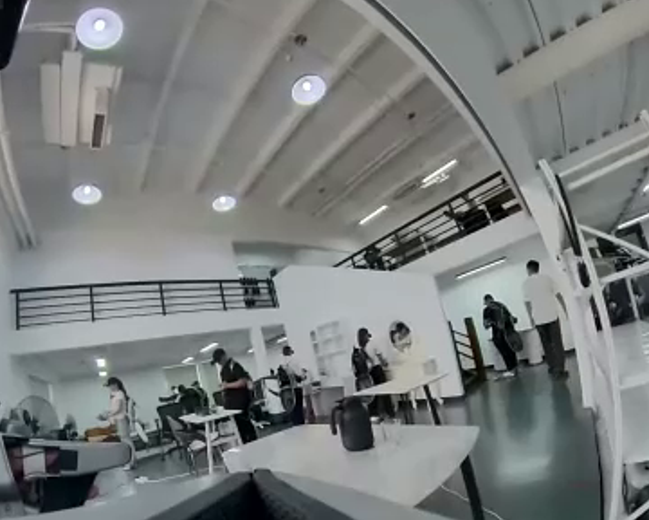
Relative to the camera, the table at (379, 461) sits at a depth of 78.4 centimeters.
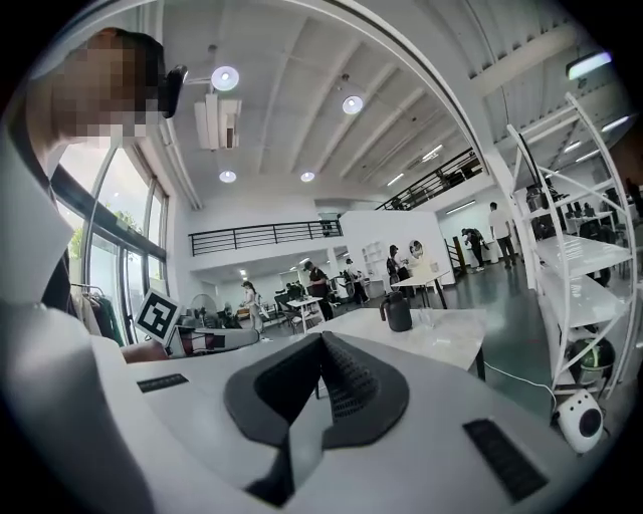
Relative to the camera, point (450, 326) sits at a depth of 57.8 centimeters.
